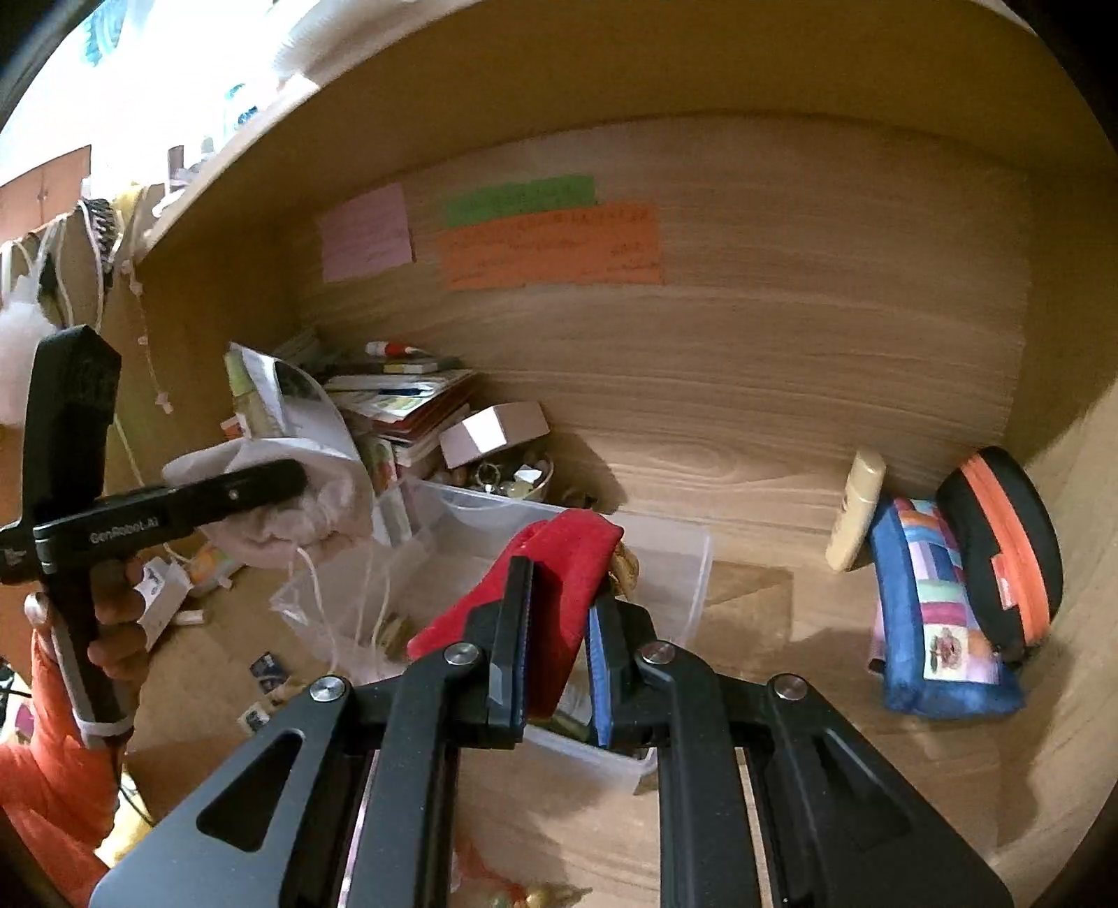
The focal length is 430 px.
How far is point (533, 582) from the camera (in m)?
0.102
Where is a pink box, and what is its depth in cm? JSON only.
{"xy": [493, 434], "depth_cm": 34.6}
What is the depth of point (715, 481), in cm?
36.2
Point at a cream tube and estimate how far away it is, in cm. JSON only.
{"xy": [857, 510], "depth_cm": 26.0}
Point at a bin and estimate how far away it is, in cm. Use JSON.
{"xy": [678, 559], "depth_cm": 27.7}
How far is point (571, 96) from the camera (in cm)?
18.6
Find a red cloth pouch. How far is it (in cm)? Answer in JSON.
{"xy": [567, 552], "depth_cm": 11.2}
